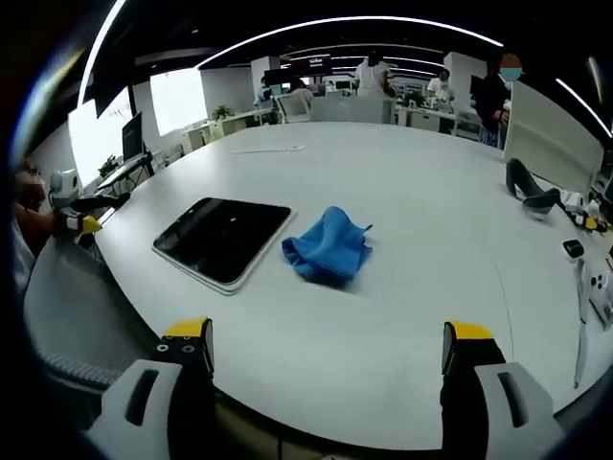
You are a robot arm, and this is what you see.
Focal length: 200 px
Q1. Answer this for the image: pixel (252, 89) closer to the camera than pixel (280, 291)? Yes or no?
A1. No.

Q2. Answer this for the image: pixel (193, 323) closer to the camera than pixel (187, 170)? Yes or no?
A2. Yes.

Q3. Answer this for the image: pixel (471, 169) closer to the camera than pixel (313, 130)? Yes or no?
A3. Yes.

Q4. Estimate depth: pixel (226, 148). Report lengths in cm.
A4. ~79.6 cm.

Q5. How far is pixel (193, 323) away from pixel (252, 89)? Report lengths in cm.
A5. ~650.0 cm.

